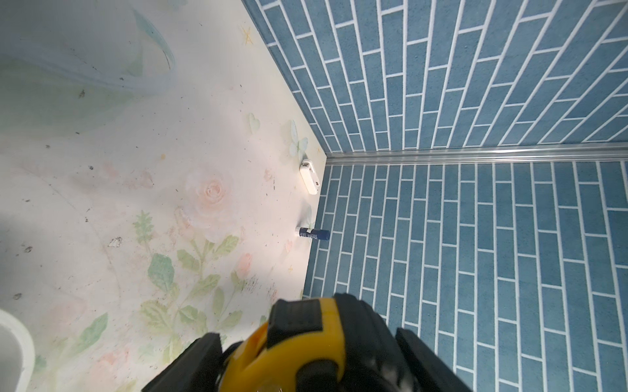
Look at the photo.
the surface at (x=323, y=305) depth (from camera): 8.1 centimeters.
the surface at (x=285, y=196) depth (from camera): 56.7 centimeters.
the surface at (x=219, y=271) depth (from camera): 37.7 centimeters.
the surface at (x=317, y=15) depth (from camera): 40.2 centimeters.
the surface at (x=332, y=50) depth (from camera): 46.4 centimeters.
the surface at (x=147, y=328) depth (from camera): 27.5 centimeters.
